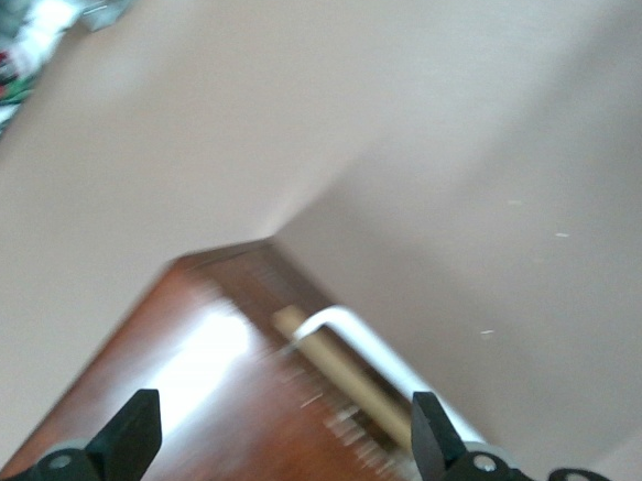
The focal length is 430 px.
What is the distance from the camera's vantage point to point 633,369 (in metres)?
0.416

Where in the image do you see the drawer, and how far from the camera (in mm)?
[343,381], 302 mm

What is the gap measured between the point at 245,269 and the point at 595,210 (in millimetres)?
336

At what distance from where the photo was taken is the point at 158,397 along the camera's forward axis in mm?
147

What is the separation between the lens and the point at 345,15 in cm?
44.3

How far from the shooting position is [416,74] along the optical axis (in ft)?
1.425

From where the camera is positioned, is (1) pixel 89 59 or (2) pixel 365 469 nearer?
(2) pixel 365 469

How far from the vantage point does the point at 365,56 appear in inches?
17.42

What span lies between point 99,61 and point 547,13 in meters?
0.482

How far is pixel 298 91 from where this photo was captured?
45.7cm

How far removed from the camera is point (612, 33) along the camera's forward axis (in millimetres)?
400

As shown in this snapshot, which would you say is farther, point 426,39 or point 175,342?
point 426,39

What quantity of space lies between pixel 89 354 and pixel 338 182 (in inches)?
15.15

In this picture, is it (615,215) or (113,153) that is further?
(113,153)

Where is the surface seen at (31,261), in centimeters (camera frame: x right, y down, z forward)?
(-37.4, 2.7, 53.8)

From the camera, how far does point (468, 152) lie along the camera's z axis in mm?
431

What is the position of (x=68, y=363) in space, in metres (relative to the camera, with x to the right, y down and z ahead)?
(-0.328, 0.160, 0.540)

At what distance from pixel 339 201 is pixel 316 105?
105 millimetres
